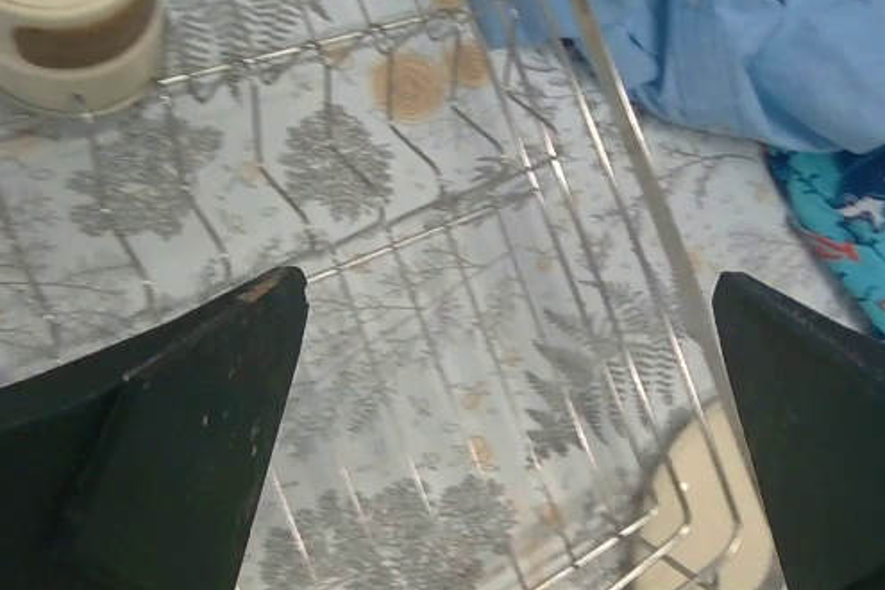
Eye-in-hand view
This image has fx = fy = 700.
Query: In the approach direction, what's the distance between the fingertips and the small cup at (58,6)?
Result: 11.1 cm
Query: Looking at the image, how far left or right of the fingertips is the small cup at (58,6)?
Result: Left by 14.9 cm
